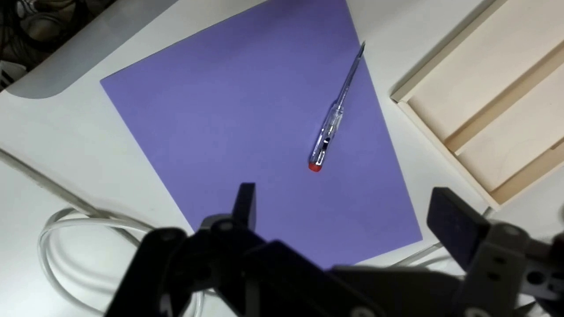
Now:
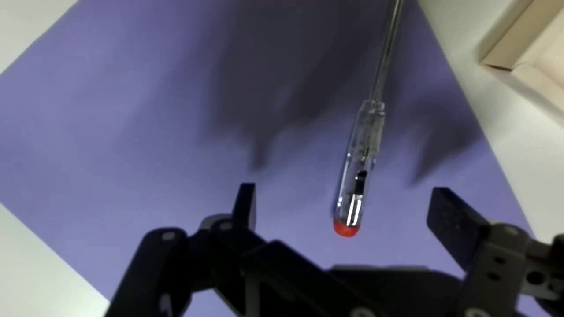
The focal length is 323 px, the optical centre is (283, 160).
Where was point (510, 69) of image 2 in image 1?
[397, 102]
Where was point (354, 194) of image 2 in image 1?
[322, 150]
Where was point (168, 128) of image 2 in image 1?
[233, 99]
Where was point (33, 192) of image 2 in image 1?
[147, 120]
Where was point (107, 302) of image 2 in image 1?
[168, 193]
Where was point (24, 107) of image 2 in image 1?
[159, 73]
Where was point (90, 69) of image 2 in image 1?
[201, 62]
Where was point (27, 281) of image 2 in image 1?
[123, 173]
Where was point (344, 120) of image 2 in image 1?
[323, 112]
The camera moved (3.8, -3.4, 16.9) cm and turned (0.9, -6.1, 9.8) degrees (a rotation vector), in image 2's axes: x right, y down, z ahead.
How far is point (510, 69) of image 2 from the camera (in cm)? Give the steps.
Match in image 1: (397, 102)
Lens distortion: small
With the camera's turn undone = (397, 102) rotated by (-0.9, 6.1, -9.8) degrees = (425, 83)
Disparity in x = 425 - 510 = -85 px
Pixels from centre = 425 - 283 = 142 px
Depth = (focal length · move right - pixels from centre · move ahead) / disparity = (323 · 3.8 - 142 · 16.9) / (-85) = (1227.4 - 2399.8) / (-85) = -1172.4 / (-85) = 13.8 cm
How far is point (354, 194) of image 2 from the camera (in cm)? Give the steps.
Match in image 1: (322, 150)
Lens distortion: small
With the camera's turn undone = (322, 150) rotated by (-0.9, 6.1, -9.8) degrees = (355, 145)
Disparity in y = 145 - 194 = -49 px
Pixels from centre = 145 - 160 = -15 px
Depth = (focal length · move down - pixels from centre · move ahead) / disparity = (323 · (-3.4) - (-15) · 16.9) / (-49) = (-1098.2 - (-253.5)) / (-49) = -844.7 / (-49) = 17.2 cm
